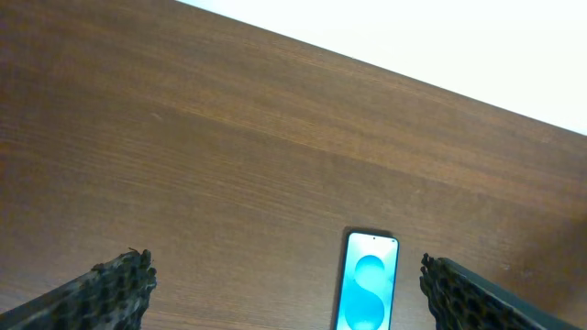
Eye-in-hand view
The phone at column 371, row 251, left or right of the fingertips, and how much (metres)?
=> right: 0.11 metres
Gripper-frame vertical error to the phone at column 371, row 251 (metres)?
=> down: 0.22 metres
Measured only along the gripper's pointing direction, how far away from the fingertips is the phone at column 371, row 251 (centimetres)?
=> about 25 centimetres
